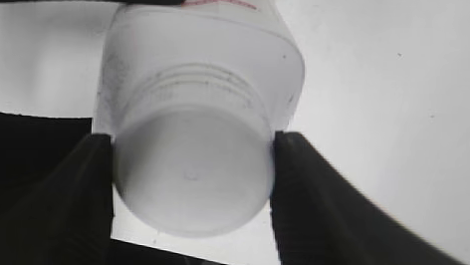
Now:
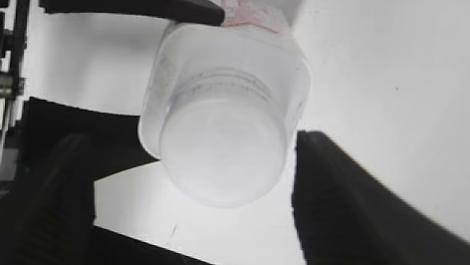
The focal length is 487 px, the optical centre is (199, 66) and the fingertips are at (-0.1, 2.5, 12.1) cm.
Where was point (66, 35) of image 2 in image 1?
[7, 22]
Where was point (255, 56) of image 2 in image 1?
[228, 44]
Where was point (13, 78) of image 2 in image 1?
out of view
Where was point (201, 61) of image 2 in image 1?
[159, 55]
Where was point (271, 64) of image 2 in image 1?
[249, 53]
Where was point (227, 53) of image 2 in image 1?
[191, 43]
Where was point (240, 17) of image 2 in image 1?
out of view
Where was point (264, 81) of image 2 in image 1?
[242, 75]
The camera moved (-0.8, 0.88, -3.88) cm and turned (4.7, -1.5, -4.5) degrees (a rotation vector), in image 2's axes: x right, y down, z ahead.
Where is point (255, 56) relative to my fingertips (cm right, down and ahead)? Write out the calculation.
In image 1: (228, 44)
Lens distortion: small
Without the rotation = (228, 44) rotated by (-4.7, 1.5, 4.5) degrees = (241, 87)
Shift in y = 87 - 56 = 31 px
Pixels from centre = 87 - 66 = 21 px
Depth = (focal length * move down - pixels from centre * move ahead) / shift = (487 * 0.88 - 21 * (-3.88)) / 31 = (428.56 - (-81.48)) / 31 = 510.04 / 31 = 16.5 cm
Right of the camera = (x - centre x) * depth / focal length = (255 - 199) * 16.5 / 487 = 1.9 cm
Down from the camera = (y - centre y) * depth / focal length = (56 - 66) * 16.5 / 487 = -0.3 cm
Offset = (right, down, depth) - fingertips = (1.9, -0.3, 16.5) - (-0.1, 2.5, 12.1) = (2.0, -2.8, 4.4) cm
Between the fingers? no
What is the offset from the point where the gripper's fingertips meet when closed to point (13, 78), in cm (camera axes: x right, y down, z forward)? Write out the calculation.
In image 1: out of view, so can't triangulate
Depth: about 15.0 cm
Right of the camera = (x - centre x) * depth / focal length = (13 - 199) * 15.0 / 487 = -5.7 cm
Down from the camera = (y - centre y) * depth / focal length = (78 - 66) * 15.0 / 487 = 0.4 cm
Offset = (right, down, depth) - fingertips = (-5.7, 0.4, 15.0) - (-0.1, 2.5, 12.1) = (-5.6, -2.1, 2.9) cm
Between the fingers? no
